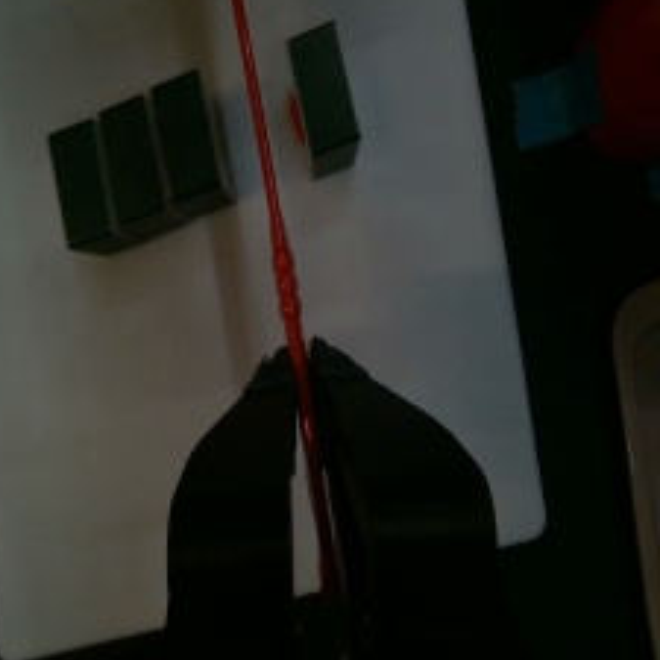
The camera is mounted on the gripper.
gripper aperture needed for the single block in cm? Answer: About 1.8 centimeters
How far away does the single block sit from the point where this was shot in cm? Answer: About 17.0 centimeters
